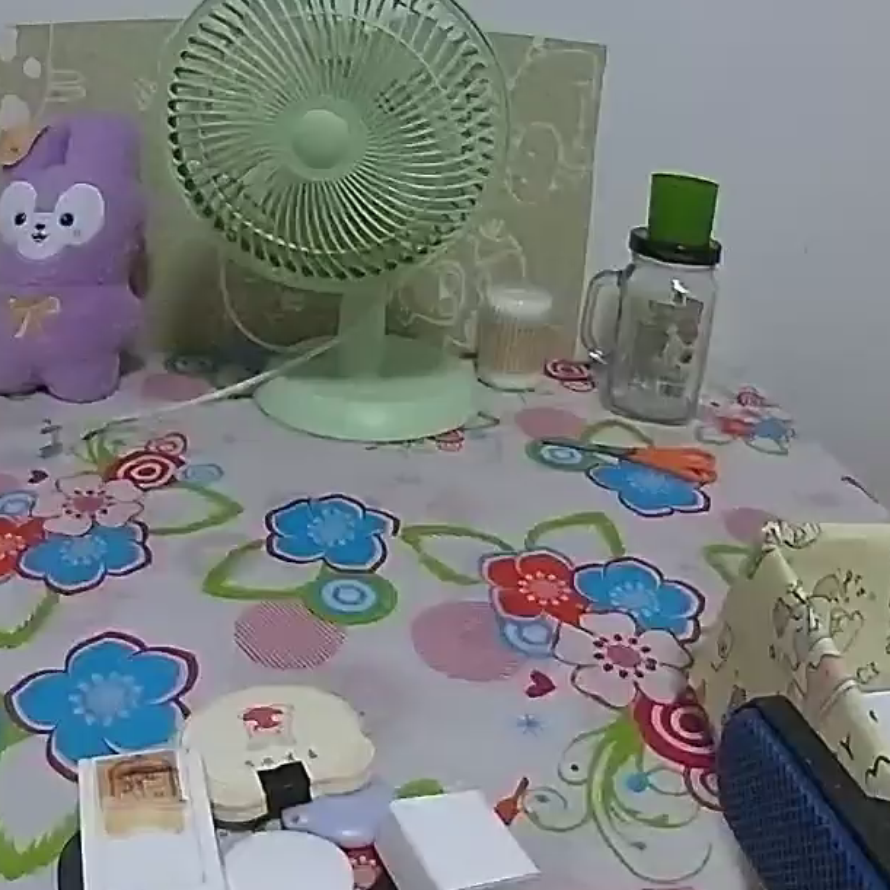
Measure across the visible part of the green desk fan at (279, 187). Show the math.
Actual span ≈ 18.8 cm
Opposite edges: (174, 174), (473, 211)
Span in the image = √((473 − 174)² + (211 − 174)²) = 301 px
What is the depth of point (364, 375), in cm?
66.4
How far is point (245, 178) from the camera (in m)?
0.524
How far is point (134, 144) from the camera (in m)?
0.673
